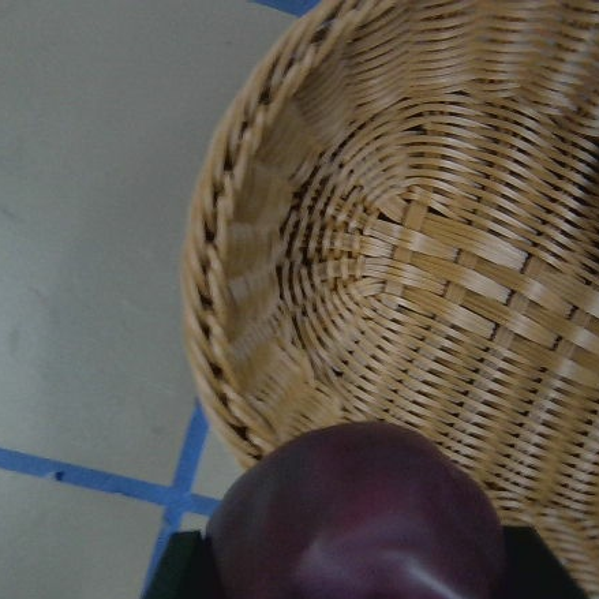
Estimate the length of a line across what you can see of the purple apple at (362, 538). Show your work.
Real span ≈ 5.9 cm
Edges: (210, 538), (502, 538)
Span in pixels = 502 − 210 = 292 px
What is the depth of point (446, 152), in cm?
28.9
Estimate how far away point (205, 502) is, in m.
0.315
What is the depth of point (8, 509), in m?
0.307
